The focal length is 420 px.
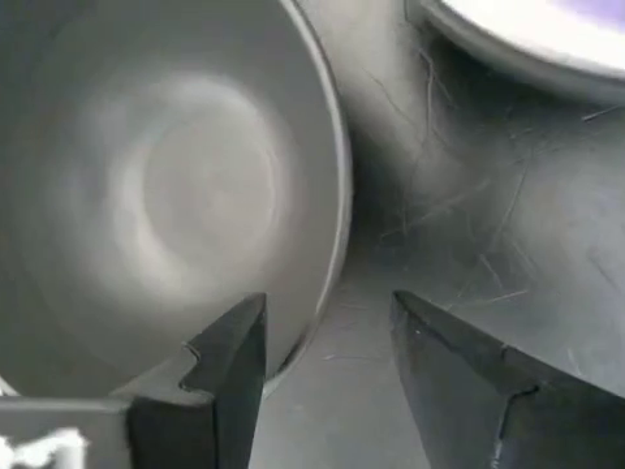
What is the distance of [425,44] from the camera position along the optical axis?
0.17 m

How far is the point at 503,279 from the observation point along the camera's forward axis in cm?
16.3

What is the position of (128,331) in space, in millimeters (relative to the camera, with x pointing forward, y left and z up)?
(170, 77, -40)

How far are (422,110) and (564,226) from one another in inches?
2.65

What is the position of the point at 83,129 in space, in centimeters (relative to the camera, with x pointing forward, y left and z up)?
(16.7, 9.4, 4.3)

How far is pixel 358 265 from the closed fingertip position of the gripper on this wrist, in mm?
75

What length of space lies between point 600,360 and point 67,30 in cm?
22.2

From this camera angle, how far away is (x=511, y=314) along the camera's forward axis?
0.534 ft

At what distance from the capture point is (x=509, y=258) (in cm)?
16.2

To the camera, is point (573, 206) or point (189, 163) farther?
point (189, 163)

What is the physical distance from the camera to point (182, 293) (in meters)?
0.18

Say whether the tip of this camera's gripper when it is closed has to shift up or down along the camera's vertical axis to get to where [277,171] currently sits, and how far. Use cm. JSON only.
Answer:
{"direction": "up", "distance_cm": 4.4}

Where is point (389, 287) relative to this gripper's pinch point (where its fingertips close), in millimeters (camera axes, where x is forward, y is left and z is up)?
(69, -28, -3)

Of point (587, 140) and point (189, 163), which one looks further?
point (189, 163)

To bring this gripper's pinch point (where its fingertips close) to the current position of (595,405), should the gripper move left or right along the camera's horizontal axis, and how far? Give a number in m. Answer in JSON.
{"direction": "right", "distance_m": 0.026}

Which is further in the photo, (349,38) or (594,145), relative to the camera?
(349,38)

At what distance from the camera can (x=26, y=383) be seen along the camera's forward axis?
0.14 m

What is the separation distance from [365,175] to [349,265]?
0.04 metres

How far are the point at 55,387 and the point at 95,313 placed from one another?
1.36 inches

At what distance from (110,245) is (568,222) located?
7.16 inches

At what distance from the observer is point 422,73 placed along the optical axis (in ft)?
0.55

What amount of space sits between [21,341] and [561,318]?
0.20m

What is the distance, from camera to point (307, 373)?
195mm

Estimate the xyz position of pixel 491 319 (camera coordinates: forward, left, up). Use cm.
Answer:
(16.5, -6.9, -3.3)

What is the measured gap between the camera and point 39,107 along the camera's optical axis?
157 mm
